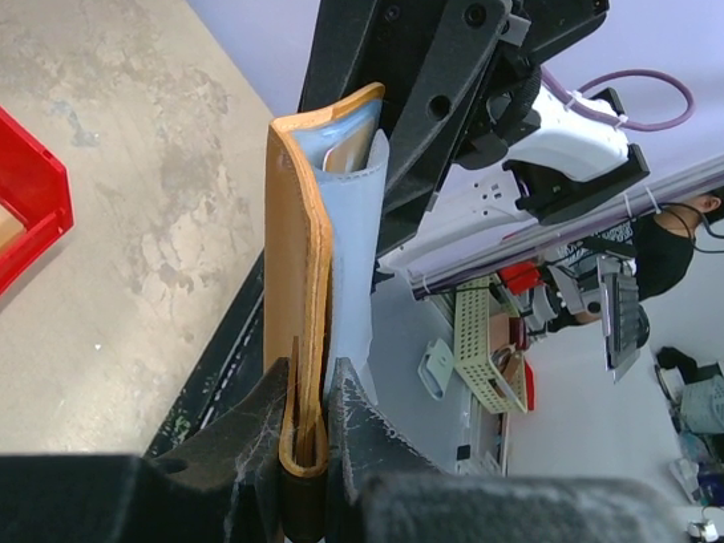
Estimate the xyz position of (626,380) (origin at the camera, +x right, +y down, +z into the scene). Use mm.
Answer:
(1552, 641, 3058)

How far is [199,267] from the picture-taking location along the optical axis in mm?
618

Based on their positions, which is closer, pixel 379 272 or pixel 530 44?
pixel 530 44

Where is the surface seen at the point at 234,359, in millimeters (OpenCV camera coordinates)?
(-153, 105, 613)

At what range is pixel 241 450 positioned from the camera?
0.261ft

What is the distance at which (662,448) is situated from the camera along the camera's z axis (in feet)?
8.84

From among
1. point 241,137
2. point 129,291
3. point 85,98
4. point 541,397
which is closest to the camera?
point 129,291

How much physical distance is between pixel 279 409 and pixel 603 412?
3.32m

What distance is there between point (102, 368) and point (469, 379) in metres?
0.79

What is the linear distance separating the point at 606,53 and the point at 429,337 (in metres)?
0.57

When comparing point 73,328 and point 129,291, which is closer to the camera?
point 73,328

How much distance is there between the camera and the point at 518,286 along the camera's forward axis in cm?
130.8

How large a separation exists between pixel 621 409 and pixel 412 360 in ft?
8.21

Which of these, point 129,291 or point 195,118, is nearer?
point 129,291

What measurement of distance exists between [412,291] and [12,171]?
0.76 metres

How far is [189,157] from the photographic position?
2.199 ft

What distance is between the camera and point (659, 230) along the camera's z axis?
5.320 feet

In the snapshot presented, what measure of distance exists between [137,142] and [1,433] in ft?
1.16

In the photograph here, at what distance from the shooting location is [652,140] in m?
0.83

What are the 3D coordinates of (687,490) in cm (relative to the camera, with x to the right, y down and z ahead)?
(155.9, 105.1, 248.3)

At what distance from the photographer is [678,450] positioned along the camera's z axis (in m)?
2.64

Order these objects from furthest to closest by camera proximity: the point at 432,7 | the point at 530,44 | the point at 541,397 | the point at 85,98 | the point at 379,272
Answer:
the point at 541,397 > the point at 379,272 > the point at 85,98 > the point at 530,44 > the point at 432,7

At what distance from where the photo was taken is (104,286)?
50.4 cm
